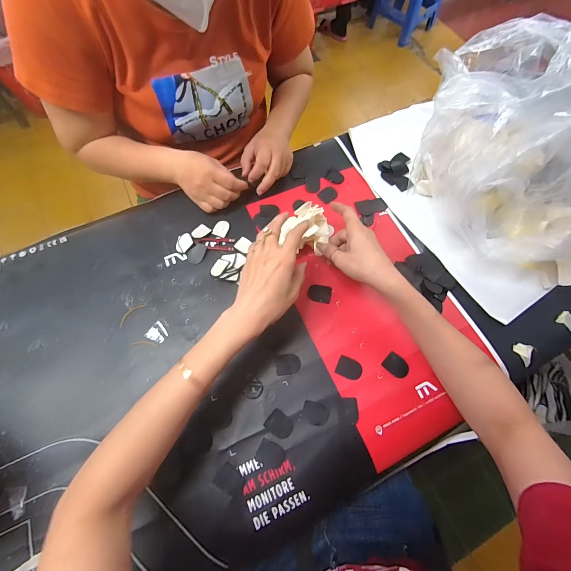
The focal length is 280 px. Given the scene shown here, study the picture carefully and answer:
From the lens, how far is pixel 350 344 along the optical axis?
41.1 centimetres

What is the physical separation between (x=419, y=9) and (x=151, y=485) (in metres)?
2.472

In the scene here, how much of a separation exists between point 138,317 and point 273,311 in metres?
0.224

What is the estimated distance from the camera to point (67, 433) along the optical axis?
0.363 meters

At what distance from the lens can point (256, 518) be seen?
1.094 feet

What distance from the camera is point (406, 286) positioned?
34.2 cm

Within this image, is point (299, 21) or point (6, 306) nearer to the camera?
point (6, 306)

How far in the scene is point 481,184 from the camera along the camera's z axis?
36.6 cm

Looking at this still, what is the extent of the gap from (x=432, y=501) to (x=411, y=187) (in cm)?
108.2

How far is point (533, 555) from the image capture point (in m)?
0.210

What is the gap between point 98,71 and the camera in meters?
0.396

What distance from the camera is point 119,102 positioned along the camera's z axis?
45.0cm

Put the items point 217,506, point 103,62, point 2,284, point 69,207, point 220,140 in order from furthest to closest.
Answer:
point 69,207 → point 220,140 → point 2,284 → point 103,62 → point 217,506

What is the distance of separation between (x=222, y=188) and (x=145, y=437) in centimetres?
35.0

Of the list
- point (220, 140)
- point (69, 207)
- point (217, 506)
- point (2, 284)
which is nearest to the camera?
point (217, 506)

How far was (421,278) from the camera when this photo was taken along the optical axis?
43.6 centimetres

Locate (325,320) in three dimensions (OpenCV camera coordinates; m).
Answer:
(0.060, 0.052, 0.423)

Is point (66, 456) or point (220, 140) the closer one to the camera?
point (66, 456)

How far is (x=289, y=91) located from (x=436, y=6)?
1.946 metres

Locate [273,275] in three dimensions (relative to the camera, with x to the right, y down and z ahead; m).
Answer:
(-0.014, -0.012, 0.330)

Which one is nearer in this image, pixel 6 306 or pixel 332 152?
pixel 6 306

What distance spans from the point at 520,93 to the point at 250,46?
1.291 ft

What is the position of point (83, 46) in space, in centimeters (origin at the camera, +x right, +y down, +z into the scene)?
(-26.0, -30.7, 36.5)
